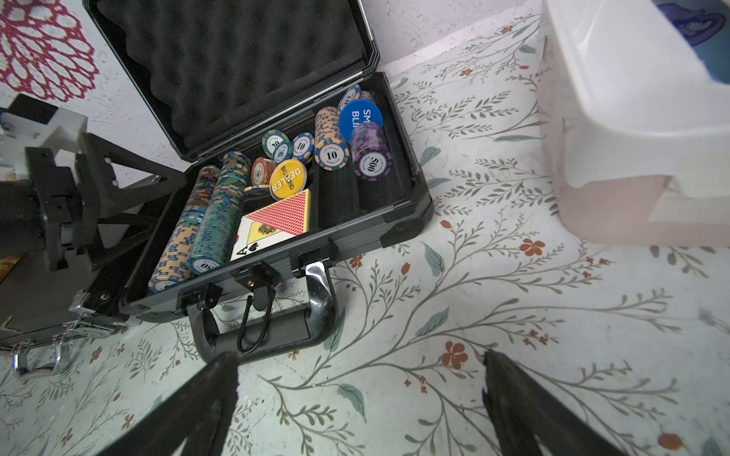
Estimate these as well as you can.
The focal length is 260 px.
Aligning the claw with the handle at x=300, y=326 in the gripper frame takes 0.049 m to the left and 0.068 m down.
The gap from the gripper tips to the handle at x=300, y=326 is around 0.117 m.
